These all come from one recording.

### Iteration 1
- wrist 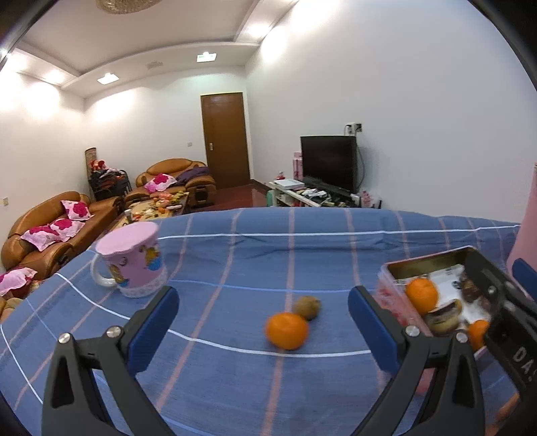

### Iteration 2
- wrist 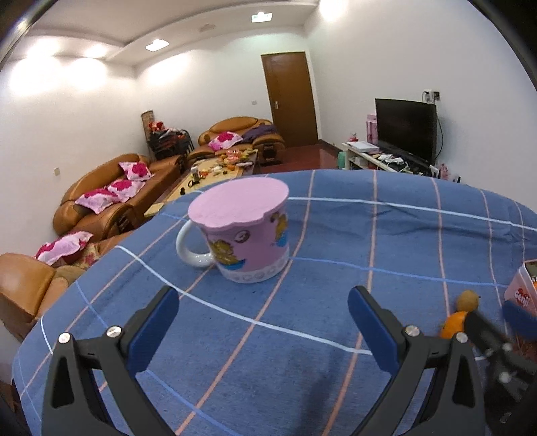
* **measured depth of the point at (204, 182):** 155.6 cm
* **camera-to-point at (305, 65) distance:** 304.0 cm
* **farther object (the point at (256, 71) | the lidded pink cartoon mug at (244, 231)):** The point at (256, 71)
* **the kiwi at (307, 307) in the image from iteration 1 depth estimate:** 19.5 cm
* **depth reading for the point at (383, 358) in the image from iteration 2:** 6.0 cm
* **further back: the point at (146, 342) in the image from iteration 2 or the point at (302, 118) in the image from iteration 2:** The point at (302, 118) in the image from iteration 2
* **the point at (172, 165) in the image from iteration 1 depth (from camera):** 339.1 cm
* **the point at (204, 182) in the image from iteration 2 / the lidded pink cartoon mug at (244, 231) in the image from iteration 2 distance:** 150.4 cm
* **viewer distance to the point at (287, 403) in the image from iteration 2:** 10.1 cm
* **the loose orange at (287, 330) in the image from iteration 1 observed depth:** 16.3 cm
